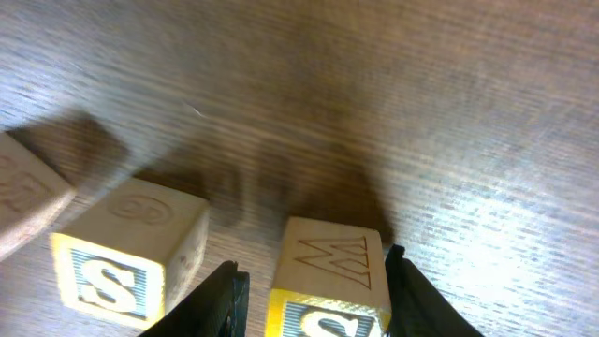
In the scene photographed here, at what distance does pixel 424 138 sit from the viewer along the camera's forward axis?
0.085 meters

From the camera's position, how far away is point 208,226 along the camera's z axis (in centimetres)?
10.8

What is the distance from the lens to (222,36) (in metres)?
0.080

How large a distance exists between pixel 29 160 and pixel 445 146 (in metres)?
0.132

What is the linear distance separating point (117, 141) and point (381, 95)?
0.084 m

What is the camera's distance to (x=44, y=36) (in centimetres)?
8.7

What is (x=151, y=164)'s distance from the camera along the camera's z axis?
3.96 inches

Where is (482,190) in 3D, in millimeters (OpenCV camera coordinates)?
(55, 7, 89)

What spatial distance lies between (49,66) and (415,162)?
113mm

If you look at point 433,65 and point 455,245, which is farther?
point 455,245

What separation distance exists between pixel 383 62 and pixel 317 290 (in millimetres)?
59

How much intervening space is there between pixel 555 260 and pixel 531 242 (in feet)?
0.036

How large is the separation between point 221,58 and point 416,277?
7.7cm

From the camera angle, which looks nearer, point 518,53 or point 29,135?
point 518,53

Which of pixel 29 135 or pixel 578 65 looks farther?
pixel 29 135

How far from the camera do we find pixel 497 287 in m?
0.103

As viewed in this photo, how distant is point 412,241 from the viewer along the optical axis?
10.0cm

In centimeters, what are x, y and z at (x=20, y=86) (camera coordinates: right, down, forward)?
(-8.7, -2.5, 9.5)

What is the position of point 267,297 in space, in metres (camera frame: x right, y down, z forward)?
(-0.012, 0.052, 0.121)

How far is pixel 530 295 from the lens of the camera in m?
0.103

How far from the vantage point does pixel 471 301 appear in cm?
10.7
